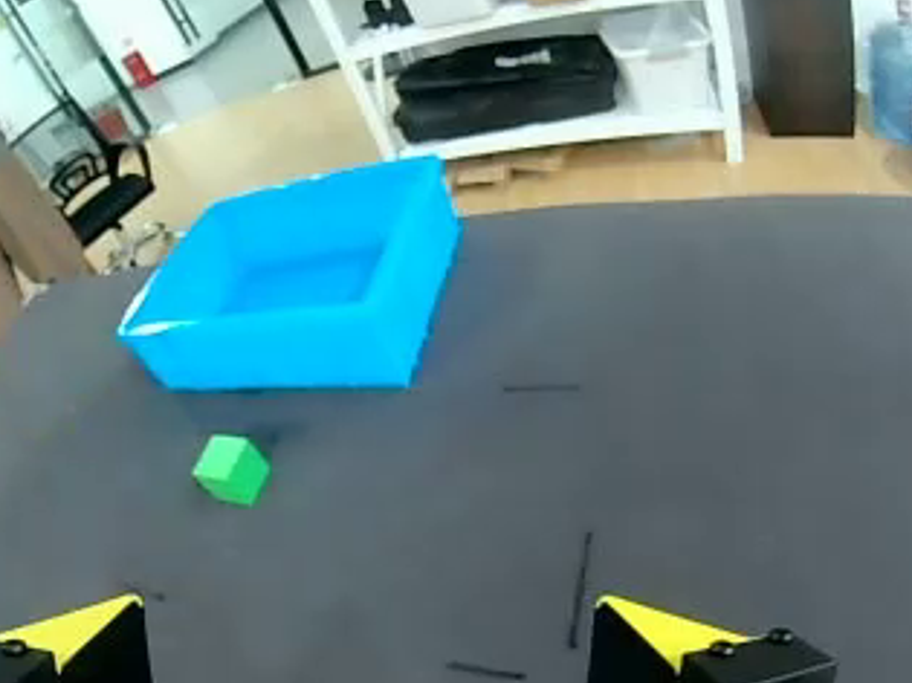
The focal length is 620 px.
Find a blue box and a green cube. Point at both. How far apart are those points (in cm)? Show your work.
Blue box: at (293, 316), depth ~ 35.8 cm
Green cube: at (230, 470), depth ~ 35.8 cm
Gap across the image ~ 9.9 cm
Depth gap = 35.8 - 35.8 = 0.0 cm
Distance = sqrt(gap across the image**2 + depth gap**2) = sqrt(9.9**2 + 0.0**2) = 9.9 cm
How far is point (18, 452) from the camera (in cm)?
52.4
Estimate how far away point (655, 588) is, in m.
0.246
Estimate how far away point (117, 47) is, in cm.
343.0
